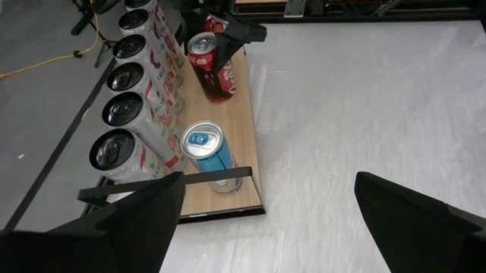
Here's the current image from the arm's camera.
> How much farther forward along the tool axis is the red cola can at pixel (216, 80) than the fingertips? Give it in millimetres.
around 350 millimetres
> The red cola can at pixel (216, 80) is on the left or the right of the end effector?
left
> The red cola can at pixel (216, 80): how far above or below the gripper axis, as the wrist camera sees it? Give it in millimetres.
up 3 millimetres
